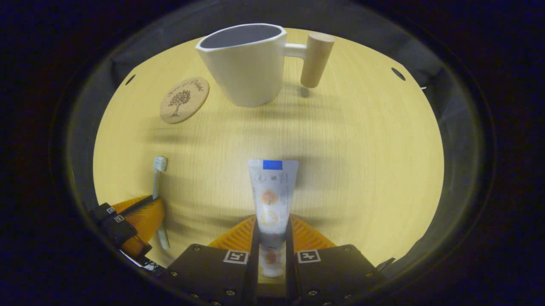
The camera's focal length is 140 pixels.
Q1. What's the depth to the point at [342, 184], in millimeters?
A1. 146 mm.

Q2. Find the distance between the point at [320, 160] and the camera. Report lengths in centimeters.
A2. 15.0 cm.

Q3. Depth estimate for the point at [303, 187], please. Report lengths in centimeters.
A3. 14.5 cm.

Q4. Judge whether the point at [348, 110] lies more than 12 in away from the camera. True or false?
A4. False.

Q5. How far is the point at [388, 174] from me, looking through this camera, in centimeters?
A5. 14.8 cm.

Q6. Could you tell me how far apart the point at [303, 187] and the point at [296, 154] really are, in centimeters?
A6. 4.2 cm.

